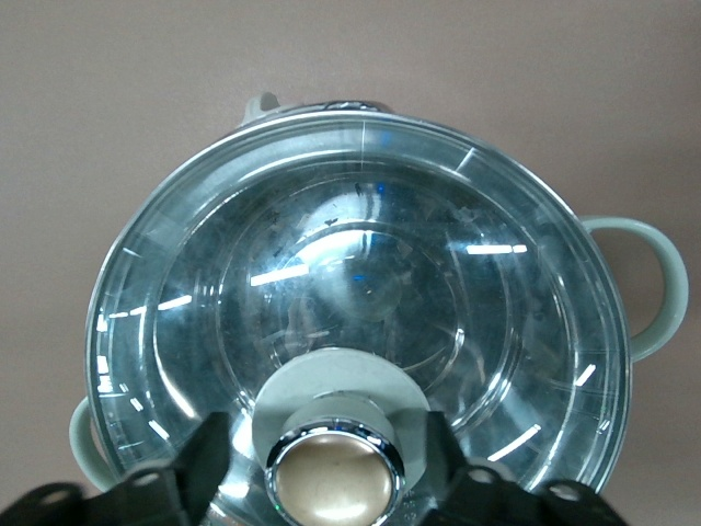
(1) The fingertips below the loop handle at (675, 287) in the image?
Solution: Yes.
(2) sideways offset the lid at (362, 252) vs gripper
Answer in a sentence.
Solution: Lining my fingers up with the lid at (362, 252) takes a sideways move of 0.6 inches right.
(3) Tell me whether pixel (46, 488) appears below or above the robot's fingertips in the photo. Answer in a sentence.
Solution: Pixel (46, 488) appears below the robot's fingertips in the photo.
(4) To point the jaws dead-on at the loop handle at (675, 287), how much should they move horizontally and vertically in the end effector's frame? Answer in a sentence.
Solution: In the gripper frame, pointing the fingers straight at the loop handle at (675, 287) calls for a shift of 7.0 inches right and 1.8 inches up.
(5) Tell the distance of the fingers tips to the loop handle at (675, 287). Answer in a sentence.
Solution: Measured at the fingertips, my distance to the loop handle at (675, 287) is 7.6 inches.
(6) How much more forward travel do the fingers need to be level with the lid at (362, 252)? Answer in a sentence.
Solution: The gripper's remaining advance to be level with the lid at (362, 252) is 1.7 inches.
